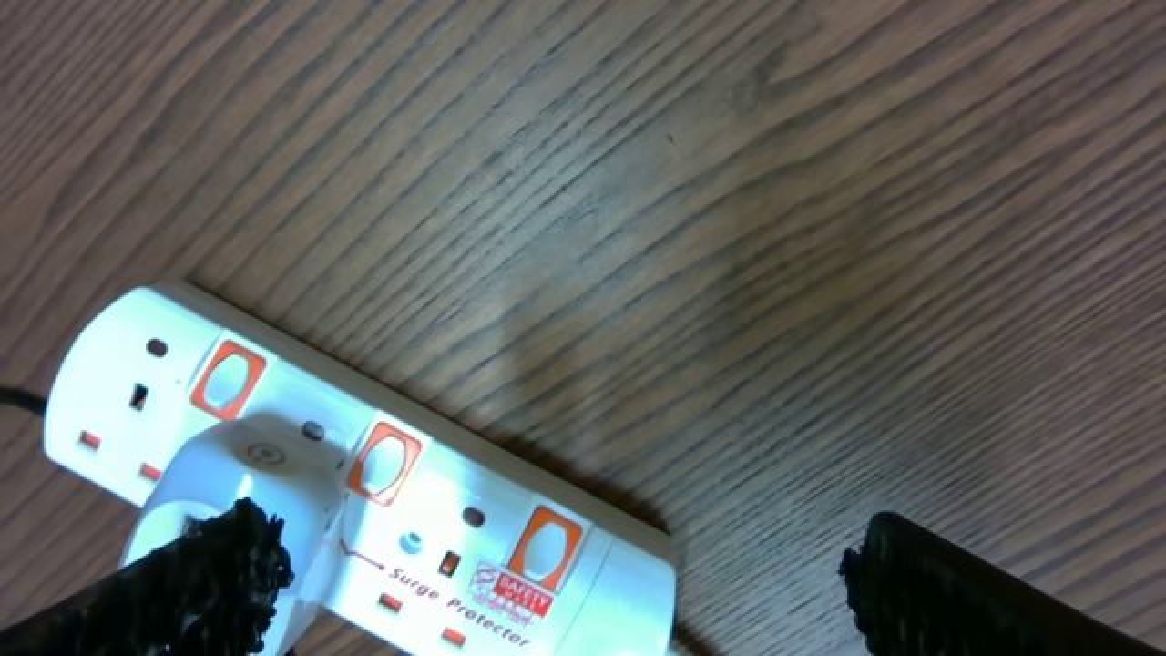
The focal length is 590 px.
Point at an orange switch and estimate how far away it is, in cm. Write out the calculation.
Location: (552, 534)
Opposite edges: (531, 578), (562, 516)
Span in the image = sqrt((562 - 531)^2 + (578 - 516)^2) = 69 px
Real span: about 2.0 cm
Depth = focal length * real span / span in the image = 590 * 2.0 / 69 = 17.1 cm
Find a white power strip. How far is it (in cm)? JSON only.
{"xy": [480, 562], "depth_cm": 17.3}
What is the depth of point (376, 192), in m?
0.187
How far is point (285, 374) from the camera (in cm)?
17.6
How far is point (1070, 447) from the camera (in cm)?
17.4
